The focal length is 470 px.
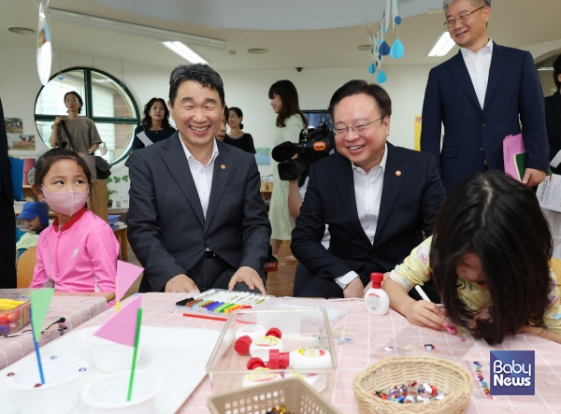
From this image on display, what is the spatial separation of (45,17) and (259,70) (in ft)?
22.6

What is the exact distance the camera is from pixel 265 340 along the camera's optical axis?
31.6 inches

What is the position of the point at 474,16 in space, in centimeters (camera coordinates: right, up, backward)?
(83, 82, -203)

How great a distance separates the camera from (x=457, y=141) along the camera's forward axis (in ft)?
7.30

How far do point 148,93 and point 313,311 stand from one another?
27.6ft

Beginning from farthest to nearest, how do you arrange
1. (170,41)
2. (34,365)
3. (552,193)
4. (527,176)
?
(170,41), (552,193), (527,176), (34,365)

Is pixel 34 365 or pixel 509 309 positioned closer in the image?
pixel 34 365

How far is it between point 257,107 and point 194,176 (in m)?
7.29

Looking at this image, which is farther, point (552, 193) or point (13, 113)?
point (13, 113)

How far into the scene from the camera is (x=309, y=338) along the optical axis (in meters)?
0.83

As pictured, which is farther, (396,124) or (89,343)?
(396,124)

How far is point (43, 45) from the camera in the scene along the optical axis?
208cm

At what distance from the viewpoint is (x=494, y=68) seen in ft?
7.00

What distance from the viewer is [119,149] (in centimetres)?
868

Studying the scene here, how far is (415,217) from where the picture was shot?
1696 mm

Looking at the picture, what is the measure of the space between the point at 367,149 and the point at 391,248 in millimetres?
362

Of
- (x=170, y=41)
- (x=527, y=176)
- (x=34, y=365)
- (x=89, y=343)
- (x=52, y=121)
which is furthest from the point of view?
(x=52, y=121)

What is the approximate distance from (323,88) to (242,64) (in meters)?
1.55

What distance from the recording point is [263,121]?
8.95 m

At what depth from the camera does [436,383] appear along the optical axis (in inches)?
28.3

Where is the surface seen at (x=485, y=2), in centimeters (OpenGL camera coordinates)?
(89, 88, -204)

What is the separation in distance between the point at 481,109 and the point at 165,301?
1698mm

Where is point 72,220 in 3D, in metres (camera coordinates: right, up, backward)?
(-0.75, -0.05, -1.69)
